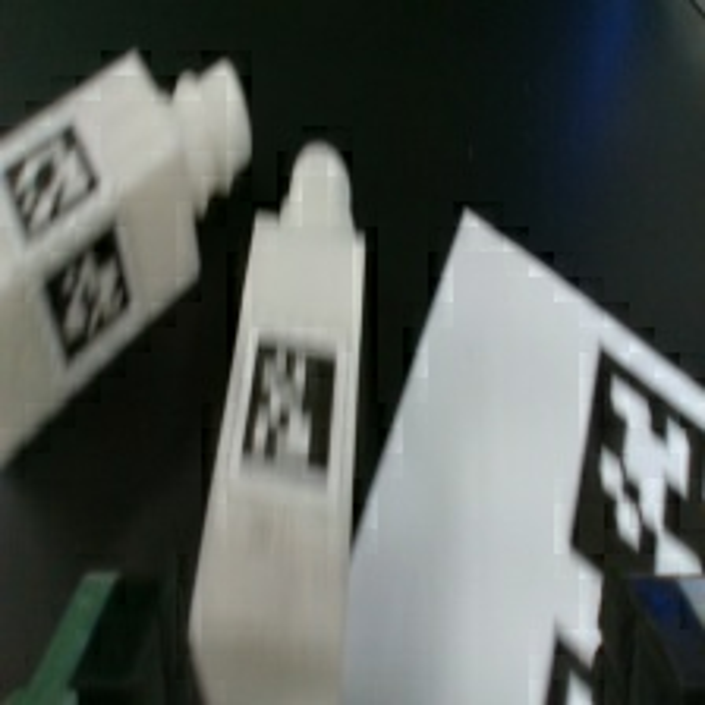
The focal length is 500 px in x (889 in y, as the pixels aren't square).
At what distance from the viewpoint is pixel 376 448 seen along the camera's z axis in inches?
5.87

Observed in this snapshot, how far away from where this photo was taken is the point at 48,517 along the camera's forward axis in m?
0.133

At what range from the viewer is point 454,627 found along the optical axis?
0.132 metres

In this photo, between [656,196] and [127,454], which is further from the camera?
[656,196]

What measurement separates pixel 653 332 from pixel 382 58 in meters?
0.124

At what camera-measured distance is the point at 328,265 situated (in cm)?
13.2

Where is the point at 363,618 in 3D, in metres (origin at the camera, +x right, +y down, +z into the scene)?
(0.002, 0.040, 0.130)

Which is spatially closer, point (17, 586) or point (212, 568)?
point (212, 568)

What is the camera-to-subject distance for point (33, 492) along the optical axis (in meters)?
0.135

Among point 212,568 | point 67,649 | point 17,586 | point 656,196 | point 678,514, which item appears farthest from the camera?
point 656,196

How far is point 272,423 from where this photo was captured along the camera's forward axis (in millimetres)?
113

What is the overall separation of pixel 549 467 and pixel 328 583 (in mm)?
83

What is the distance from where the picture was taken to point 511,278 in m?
0.179

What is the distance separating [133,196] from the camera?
140mm

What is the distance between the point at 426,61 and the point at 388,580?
0.140 metres

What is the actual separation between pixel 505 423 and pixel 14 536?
140mm

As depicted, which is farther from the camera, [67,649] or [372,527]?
[372,527]

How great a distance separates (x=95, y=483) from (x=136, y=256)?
3.8cm

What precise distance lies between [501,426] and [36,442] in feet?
0.448

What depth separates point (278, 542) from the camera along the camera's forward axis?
0.336 feet

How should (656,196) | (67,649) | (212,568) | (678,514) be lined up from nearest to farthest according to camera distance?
(67,649), (212,568), (678,514), (656,196)

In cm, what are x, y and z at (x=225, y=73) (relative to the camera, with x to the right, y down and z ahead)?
(-4.5, -5.2, 16.8)

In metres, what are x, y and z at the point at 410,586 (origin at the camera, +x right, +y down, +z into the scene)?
(0.014, 0.037, 0.135)
